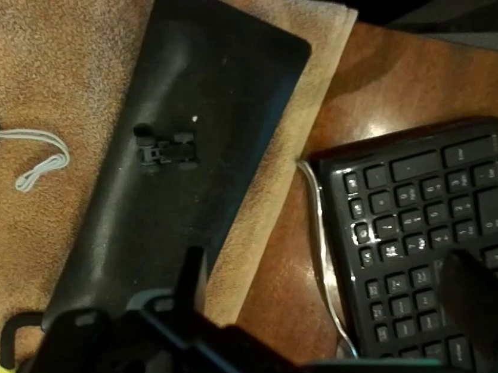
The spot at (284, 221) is zero centimetres above the tabletop.
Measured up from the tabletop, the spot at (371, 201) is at two centimetres.
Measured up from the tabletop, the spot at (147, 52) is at two centimetres.
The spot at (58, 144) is two centimetres above the tabletop.
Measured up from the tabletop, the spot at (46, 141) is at two centimetres.
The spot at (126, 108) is two centimetres above the tabletop.
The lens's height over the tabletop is thirty-three centimetres.
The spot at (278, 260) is zero centimetres above the tabletop.
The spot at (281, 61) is two centimetres above the tabletop.
